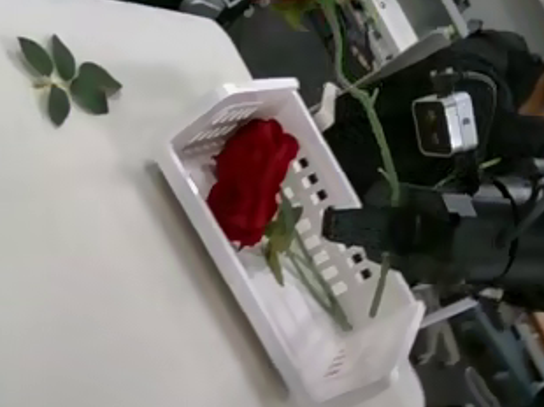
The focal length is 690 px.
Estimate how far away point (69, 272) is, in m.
0.572
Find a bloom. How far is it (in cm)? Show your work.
Location: (250, 172)
Edge pixels: (217, 168), (278, 190)
Span in the image = sqrt((278 - 217)^2 + (190 - 168)^2) = 65 px
True span: about 8.0 cm
Distance = focal length * true span / span in the image = 690 * 8.0 / 65 = 84.9 cm
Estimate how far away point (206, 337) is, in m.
0.697
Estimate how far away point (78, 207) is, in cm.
62.2
